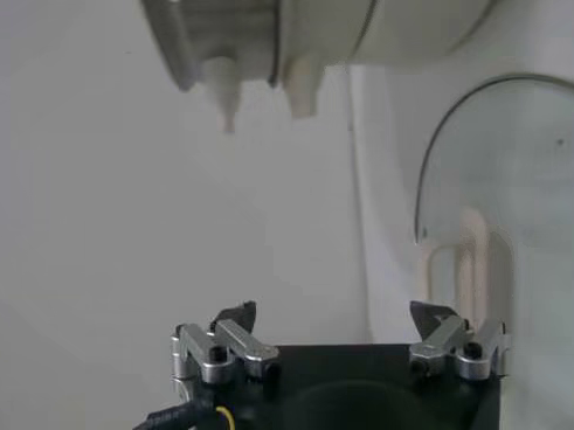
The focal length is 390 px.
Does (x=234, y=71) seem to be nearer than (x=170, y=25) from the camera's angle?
No

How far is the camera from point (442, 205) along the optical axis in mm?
356

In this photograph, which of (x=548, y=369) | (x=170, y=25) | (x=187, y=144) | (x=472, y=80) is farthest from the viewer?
(x=187, y=144)

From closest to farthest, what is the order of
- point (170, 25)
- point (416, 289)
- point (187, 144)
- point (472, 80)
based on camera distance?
1. point (170, 25)
2. point (472, 80)
3. point (416, 289)
4. point (187, 144)

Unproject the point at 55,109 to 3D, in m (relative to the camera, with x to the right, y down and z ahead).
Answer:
(-0.327, -0.150, 0.564)

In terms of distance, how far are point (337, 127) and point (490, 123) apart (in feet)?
1.156

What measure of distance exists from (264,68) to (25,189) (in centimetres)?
48.4

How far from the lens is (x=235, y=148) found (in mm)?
597

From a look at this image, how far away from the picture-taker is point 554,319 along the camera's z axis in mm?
233

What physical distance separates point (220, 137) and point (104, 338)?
0.371m

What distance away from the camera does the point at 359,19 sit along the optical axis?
232mm

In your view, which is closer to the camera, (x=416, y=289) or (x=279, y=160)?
(x=416, y=289)

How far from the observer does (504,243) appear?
0.273m

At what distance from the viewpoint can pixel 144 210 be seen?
60.1 cm

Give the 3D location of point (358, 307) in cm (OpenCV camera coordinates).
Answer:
(12.6, 16.2, 66.4)

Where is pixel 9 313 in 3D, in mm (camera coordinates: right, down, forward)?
(-423, 151, 611)

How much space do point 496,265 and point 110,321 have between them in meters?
0.574

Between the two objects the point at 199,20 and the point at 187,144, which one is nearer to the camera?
the point at 199,20

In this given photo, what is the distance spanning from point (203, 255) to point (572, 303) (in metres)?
0.504

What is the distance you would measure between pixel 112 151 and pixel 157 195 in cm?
8.9

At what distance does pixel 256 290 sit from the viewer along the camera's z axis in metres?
0.640

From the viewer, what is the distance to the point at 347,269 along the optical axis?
0.651 m

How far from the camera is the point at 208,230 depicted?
2.017 ft
